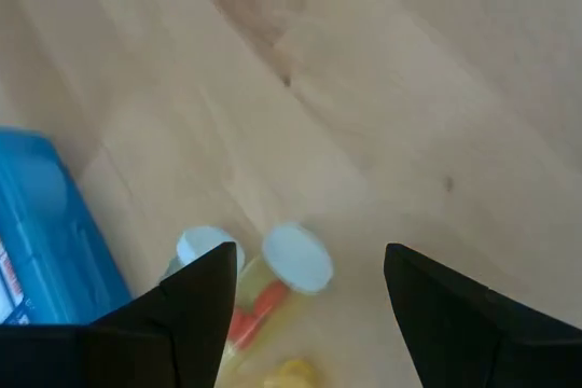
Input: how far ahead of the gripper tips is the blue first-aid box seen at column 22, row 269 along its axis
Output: 0.058 m
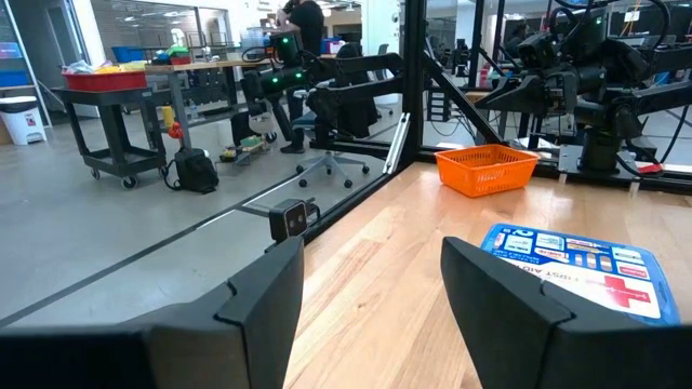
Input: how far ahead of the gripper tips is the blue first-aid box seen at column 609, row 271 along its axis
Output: 0.181 m
